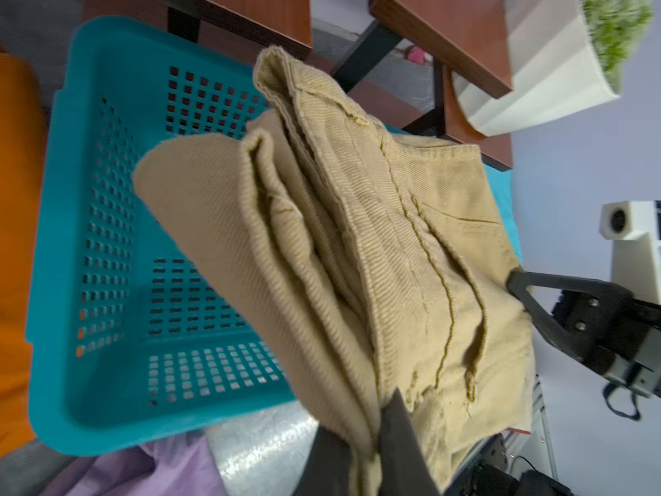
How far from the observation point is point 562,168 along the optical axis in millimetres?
555

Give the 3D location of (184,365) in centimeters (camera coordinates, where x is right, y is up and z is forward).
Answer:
(-12.4, -9.4, 25.2)

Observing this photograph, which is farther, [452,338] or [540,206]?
[540,206]

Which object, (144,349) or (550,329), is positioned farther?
(144,349)

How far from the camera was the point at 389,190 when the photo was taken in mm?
160

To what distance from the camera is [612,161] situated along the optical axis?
0.485 m

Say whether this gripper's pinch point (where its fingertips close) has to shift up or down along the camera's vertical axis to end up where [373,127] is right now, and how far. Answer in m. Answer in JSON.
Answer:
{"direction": "up", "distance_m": 0.119}

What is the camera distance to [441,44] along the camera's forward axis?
0.625ft

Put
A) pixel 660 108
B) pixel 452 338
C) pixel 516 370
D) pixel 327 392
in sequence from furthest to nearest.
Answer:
pixel 660 108 > pixel 516 370 > pixel 452 338 > pixel 327 392

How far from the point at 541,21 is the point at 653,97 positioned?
0.441 m

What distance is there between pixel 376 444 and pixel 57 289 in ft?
0.648

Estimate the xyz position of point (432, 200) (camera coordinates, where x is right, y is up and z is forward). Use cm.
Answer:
(8.0, 3.5, 20.9)

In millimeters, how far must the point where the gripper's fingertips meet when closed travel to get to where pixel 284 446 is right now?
296

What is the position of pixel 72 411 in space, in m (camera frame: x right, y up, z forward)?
(-0.148, -0.088, 0.174)

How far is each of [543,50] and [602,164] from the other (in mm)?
455

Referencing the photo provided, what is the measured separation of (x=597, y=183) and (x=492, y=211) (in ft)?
1.610

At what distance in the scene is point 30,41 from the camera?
0.260 metres

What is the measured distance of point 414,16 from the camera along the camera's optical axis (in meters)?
0.172

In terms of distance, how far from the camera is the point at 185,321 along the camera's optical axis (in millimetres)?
293

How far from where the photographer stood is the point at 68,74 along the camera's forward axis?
18.5cm

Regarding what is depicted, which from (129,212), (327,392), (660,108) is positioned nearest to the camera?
(327,392)

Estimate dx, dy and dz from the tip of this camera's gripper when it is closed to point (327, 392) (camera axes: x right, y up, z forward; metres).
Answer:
(-0.009, 0.017, -0.029)

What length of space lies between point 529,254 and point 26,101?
82.9cm

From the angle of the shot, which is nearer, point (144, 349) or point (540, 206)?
point (144, 349)

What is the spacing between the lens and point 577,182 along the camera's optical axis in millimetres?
536

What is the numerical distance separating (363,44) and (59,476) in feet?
1.422

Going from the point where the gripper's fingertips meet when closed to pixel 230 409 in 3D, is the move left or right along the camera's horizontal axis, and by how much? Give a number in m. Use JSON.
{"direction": "left", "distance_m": 0.080}
